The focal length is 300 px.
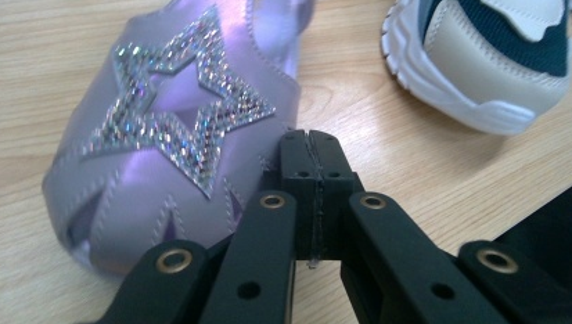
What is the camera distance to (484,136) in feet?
0.56

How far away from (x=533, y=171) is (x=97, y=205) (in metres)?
0.21

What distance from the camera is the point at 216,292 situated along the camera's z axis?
0.05 m

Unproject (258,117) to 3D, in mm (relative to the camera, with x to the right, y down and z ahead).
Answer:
(-9, -15, 97)

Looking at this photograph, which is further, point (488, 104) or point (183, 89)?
point (488, 104)

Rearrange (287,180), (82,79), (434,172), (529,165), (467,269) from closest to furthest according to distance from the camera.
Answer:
(467,269)
(287,180)
(82,79)
(434,172)
(529,165)

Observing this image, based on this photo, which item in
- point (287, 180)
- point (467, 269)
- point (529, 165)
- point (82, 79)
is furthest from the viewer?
point (529, 165)

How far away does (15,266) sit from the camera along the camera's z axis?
93 millimetres

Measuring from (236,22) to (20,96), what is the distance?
0.292 feet

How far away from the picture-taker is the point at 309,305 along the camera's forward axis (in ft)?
0.36

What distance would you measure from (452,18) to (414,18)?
0.02 meters

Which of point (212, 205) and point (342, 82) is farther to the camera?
point (342, 82)

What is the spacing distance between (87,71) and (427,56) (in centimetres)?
15.6

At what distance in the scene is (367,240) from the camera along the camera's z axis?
0.212ft

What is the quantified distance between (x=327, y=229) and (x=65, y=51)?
0.434 ft

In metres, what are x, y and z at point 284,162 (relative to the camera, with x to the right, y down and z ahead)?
(0.000, 0.000, 0.088)

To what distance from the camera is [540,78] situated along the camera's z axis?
0.12m

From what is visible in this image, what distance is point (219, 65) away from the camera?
0.327 ft

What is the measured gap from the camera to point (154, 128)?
90 millimetres

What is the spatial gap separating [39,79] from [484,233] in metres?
0.21

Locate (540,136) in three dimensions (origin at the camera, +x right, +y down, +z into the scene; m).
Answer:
(0.157, -0.016, 0.183)

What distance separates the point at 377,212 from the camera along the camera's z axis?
7.2 cm

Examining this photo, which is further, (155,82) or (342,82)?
(342,82)
